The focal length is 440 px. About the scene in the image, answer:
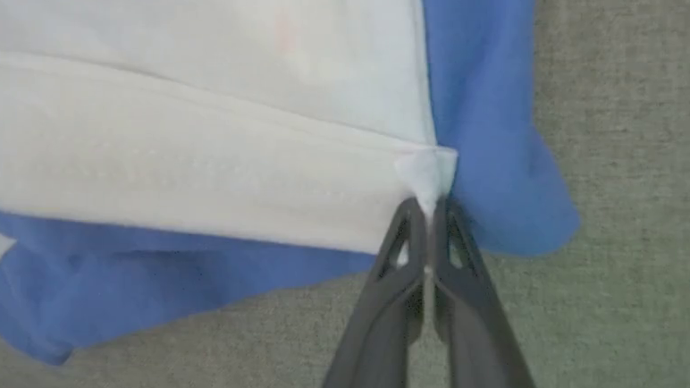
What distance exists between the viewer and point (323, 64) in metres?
0.099

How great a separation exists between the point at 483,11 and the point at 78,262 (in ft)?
0.381

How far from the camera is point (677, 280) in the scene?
3.28 inches

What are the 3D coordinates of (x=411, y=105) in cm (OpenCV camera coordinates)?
(1.4, -1.9, 9.4)

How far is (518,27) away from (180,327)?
0.374 feet

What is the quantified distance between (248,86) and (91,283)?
0.208ft

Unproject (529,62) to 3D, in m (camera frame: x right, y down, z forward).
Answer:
(0.038, -0.027, 0.085)

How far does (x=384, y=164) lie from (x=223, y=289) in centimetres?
5.3

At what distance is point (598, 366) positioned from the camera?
0.093m

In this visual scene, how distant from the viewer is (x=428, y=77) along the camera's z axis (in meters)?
0.091

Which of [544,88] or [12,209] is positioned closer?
[544,88]

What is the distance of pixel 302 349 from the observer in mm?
119

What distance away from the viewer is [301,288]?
11.7 centimetres

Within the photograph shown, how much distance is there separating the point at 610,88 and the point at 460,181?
0.038m

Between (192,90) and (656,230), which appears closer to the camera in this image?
(656,230)

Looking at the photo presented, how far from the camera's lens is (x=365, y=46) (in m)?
0.095

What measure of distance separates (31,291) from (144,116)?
0.183 feet

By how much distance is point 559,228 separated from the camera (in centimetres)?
8.9

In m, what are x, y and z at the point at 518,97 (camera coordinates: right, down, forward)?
(0.035, -0.020, 0.084)

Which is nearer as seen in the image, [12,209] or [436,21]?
[436,21]

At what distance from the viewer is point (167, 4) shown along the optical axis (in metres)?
0.109
